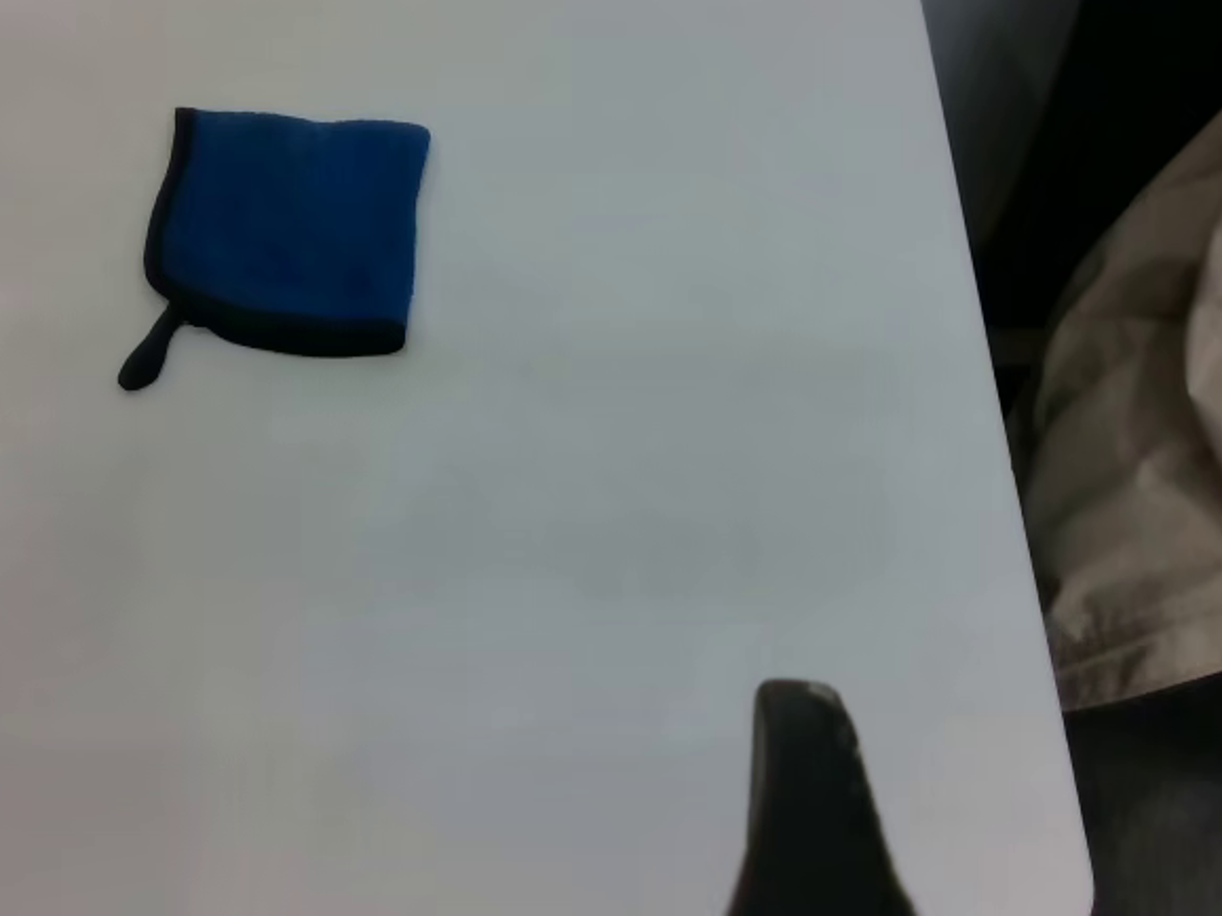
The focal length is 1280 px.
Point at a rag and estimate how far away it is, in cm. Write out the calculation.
Pixel: (290, 229)
Opposite edges: (146, 243), (415, 273)
Apparent size = √((415 - 146)² + (273 - 243)²) = 271 px
Physical size ≈ 11.5 cm
Depth = focal length × physical size / apparent size = 1280 × 11.5 / 271 = 54.3 cm
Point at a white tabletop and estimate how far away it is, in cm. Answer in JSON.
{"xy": [592, 537], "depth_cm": 50.5}
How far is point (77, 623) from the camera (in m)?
0.477
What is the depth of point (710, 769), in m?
0.463
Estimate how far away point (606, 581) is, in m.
0.497
